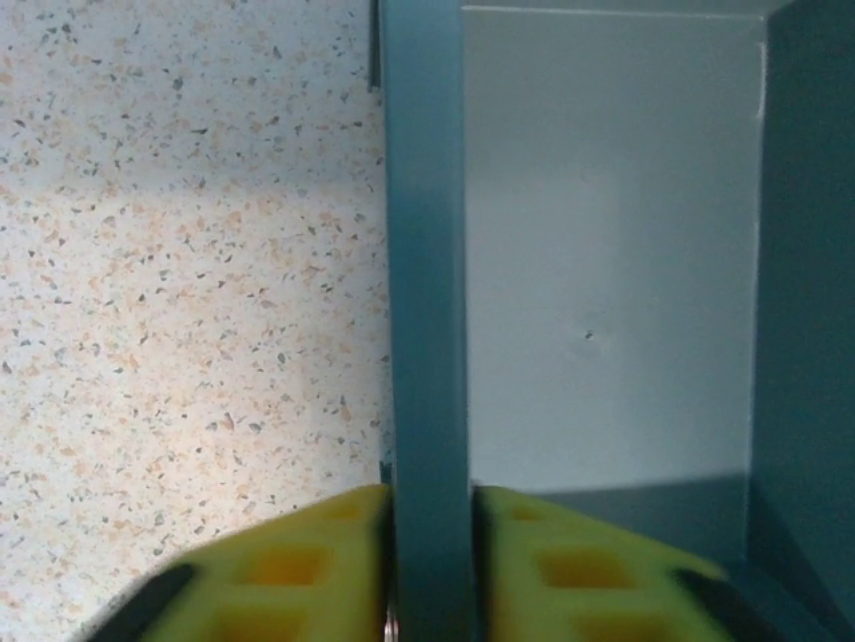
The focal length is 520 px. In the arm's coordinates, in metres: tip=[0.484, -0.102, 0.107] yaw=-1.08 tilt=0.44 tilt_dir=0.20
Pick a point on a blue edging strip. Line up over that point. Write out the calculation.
Blue edging strip: at (420, 30)
Where the gripper would land: (434, 511)
Offset right in the picture: about -0.006 m
Offset up in the picture: about 0.070 m
Picture right, in the arm's axes = (cos(yaw), sin(yaw)) = (cos(-1.08), sin(-1.08)) = (0.471, -0.882)
Picture up, in the arm's axes = (-sin(yaw), cos(yaw)) = (0.882, 0.471)
Move = offset right * picture right + offset up * picture up = -0.006 * (0.471, -0.882) + 0.070 * (0.882, 0.471) = (0.059, 0.038) m
New position = tip + move = (0.484, -0.102) + (0.059, 0.038) = (0.543, -0.064) m
Distance to move = sqrt(0.059^2 + 0.038^2) = 0.070 m
Lined up before moving (within 0.02 m)? 0.070 >= 0.02, so no
